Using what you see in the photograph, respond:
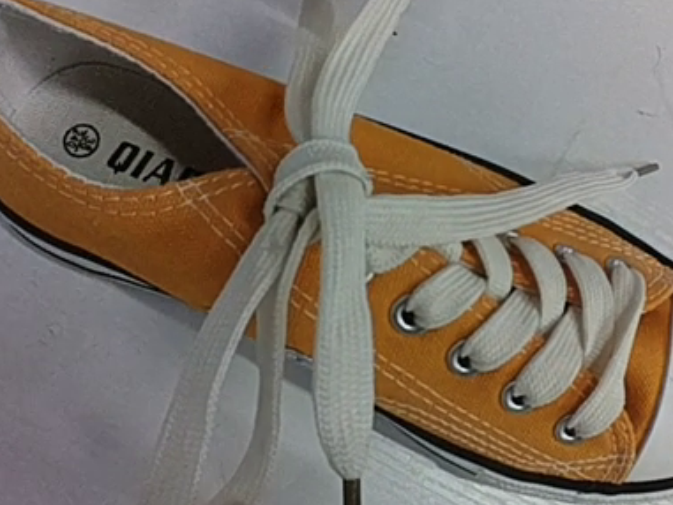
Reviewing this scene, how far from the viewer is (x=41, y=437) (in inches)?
6.45

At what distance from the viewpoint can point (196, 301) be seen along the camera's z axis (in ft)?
0.456

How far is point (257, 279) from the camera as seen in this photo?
11.0cm

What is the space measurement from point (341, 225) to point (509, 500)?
11.6 centimetres

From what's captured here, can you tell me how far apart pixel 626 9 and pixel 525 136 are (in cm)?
9.0

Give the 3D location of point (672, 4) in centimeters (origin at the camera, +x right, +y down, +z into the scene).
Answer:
(15.3, -11.6, 23.1)

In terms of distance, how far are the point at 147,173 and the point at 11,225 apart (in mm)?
55

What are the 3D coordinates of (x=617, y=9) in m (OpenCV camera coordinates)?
(0.119, -0.105, 0.225)

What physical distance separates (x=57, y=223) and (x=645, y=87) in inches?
8.55

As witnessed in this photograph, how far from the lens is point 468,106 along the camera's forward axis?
0.204m

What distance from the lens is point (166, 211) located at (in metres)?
0.120

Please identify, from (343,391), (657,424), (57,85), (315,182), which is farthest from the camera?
(57,85)

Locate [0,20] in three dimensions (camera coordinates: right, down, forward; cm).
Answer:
(-8.7, -5.8, 13.0)

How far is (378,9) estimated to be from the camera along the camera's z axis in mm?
119

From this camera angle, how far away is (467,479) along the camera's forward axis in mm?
172

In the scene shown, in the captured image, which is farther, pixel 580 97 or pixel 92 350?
pixel 580 97

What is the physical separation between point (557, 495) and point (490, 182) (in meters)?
0.101

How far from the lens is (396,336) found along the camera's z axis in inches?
5.07

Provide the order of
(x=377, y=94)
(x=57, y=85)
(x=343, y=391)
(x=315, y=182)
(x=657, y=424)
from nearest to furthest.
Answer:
(x=343, y=391)
(x=315, y=182)
(x=657, y=424)
(x=57, y=85)
(x=377, y=94)

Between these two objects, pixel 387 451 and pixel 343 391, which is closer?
pixel 343 391

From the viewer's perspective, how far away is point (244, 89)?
0.469ft

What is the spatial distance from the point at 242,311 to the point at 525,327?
0.064 m

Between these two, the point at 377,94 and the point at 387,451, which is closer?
the point at 387,451
